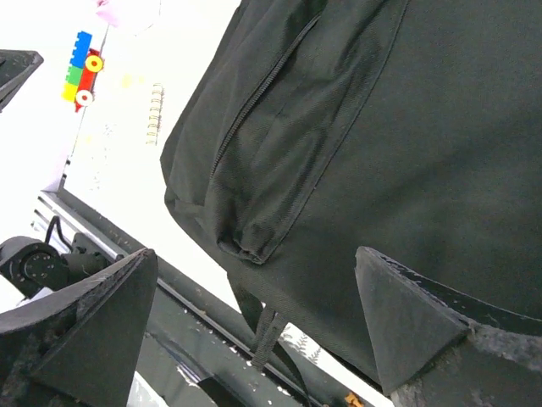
How far to the left or right of where the gripper is pointing is the bag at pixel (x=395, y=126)? right by 85 mm
In the direction the fingers point, how far is the bag ahead of the jaws? 100 mm
